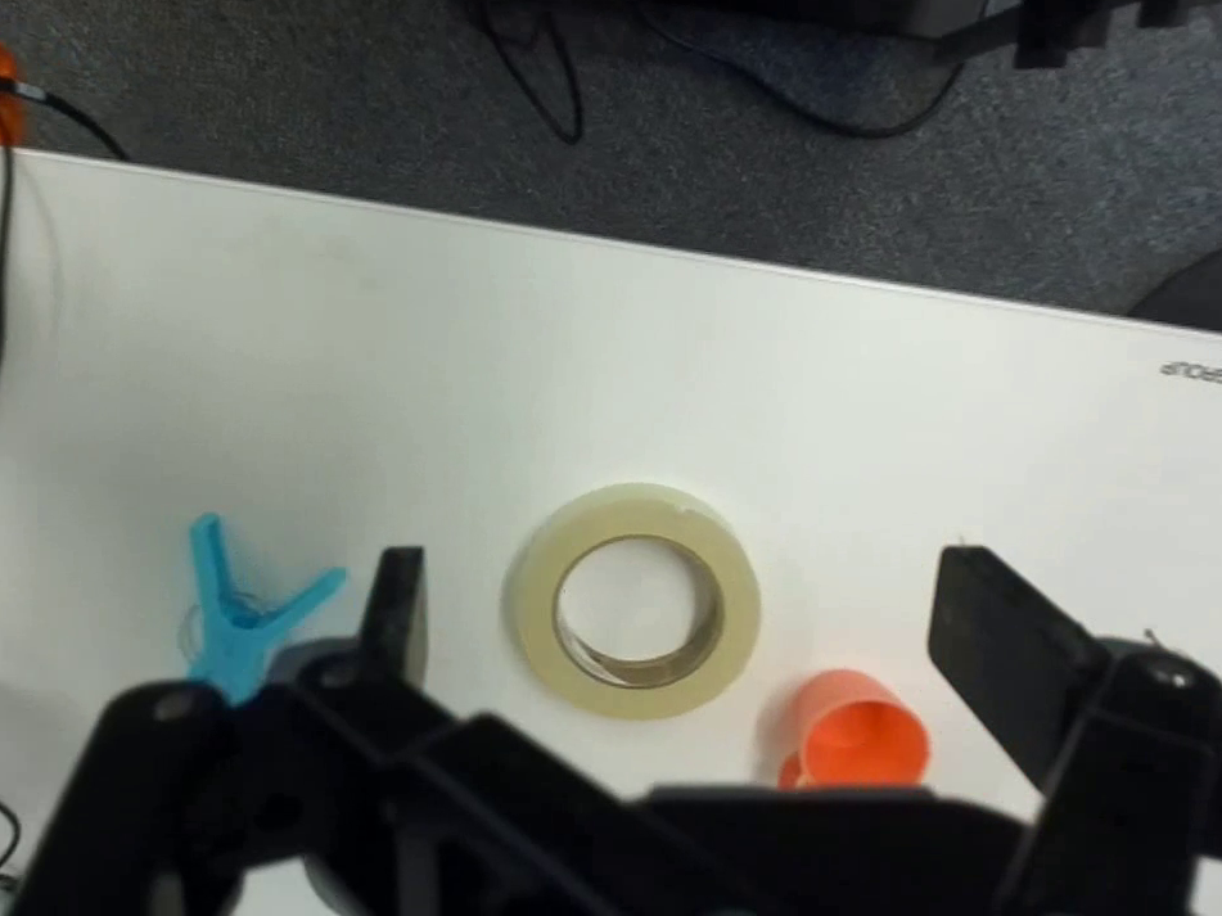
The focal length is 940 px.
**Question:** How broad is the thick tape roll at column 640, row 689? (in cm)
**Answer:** 11.6 centimetres

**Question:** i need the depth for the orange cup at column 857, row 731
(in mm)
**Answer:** 482 millimetres

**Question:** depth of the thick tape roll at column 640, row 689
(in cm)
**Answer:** 46.6 centimetres

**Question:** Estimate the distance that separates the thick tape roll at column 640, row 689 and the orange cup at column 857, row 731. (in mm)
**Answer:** 118 millimetres

